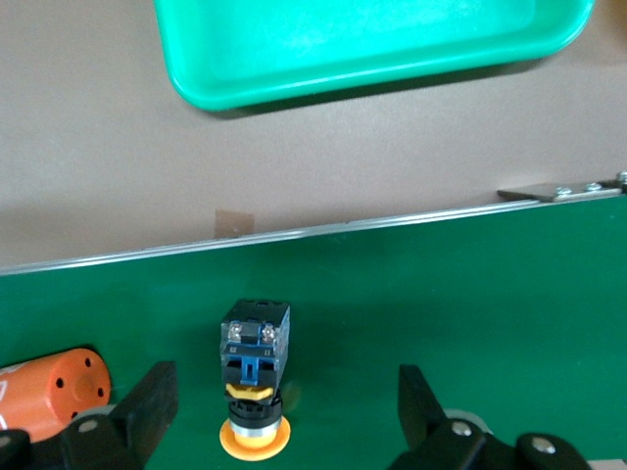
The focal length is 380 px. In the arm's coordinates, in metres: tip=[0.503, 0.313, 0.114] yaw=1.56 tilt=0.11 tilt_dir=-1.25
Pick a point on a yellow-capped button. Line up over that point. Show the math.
Yellow-capped button: pixel (254, 376)
Going straight down, the gripper lands at: (305, 329)
Gap right in the picture ≈ -0.019 m
Gap up in the picture ≈ -0.007 m
Picture right, in the arm's axes = (cos(yaw), sin(yaw)) = (cos(1.56), sin(1.56)) = (0.011, 1.000)
Picture up, in the arm's axes = (-sin(yaw), cos(yaw)) = (-1.000, 0.011)
Move = gap right * picture right + gap up * picture up = -0.019 * (0.011, 1.000) + (-0.007) * (-1.000, 0.011) = (0.007, -0.019) m
Goal = tip + move = (0.503, 0.313) + (0.007, -0.019) = (0.510, 0.294) m
Distance to move = sqrt(0.007^2 + (-0.019)^2) = 0.02025 m
Lined up already (within 0.02 m)? 0.02025 >= 0.02, so no
